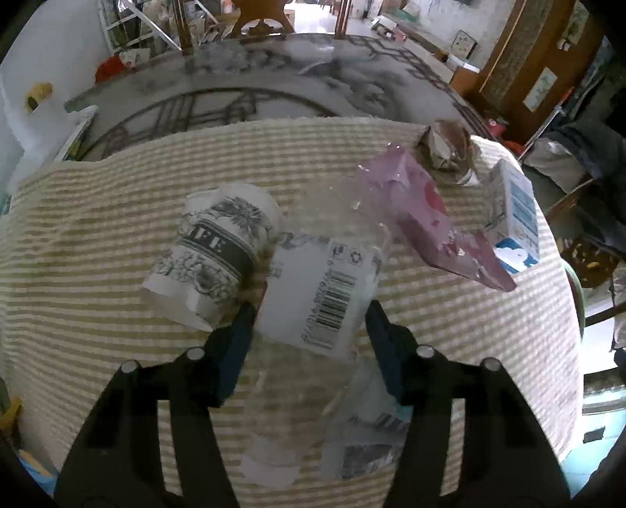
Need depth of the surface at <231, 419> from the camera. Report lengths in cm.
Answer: Estimated at 11.8 centimetres.
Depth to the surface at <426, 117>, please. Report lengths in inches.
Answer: It's roughly 10.2 inches from the lens.
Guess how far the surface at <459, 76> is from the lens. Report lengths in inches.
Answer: 62.7 inches.
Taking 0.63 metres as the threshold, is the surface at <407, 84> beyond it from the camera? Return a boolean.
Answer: False
